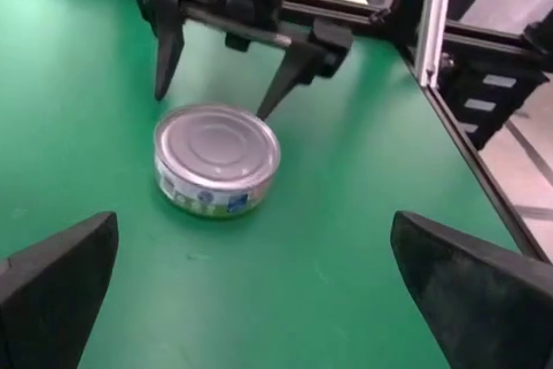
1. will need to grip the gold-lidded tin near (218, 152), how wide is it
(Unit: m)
0.083 m
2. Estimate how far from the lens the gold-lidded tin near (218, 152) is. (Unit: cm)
24.9 cm
